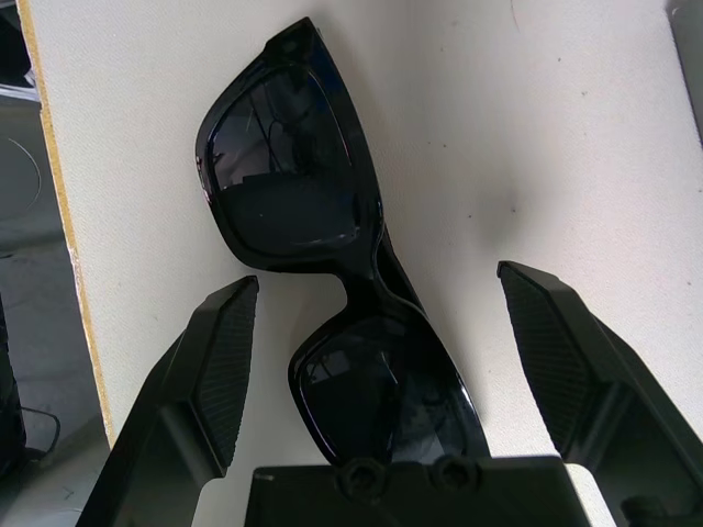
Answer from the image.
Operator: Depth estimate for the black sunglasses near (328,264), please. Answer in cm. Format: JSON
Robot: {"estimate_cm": 14}
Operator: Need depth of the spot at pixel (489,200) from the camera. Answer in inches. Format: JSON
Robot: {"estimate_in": 6}
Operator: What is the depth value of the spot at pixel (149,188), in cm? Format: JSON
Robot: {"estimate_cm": 14}
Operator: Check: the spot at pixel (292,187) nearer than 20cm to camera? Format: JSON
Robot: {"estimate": true}
